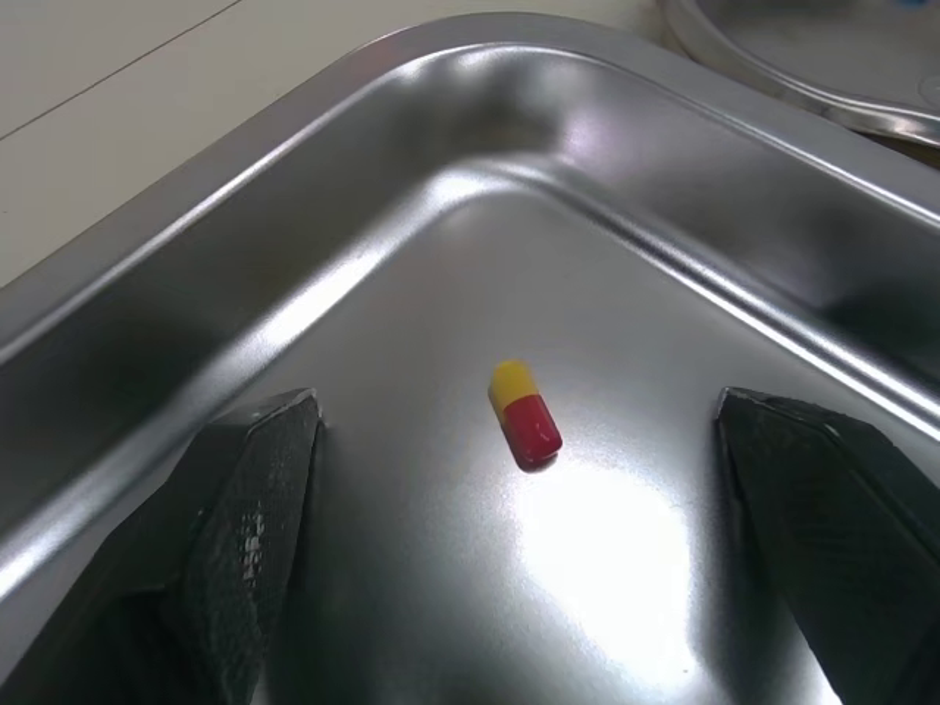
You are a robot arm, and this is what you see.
the red-yellow capsule span (millimeters): 20
the red-yellow capsule distance from lens (millimeters): 101
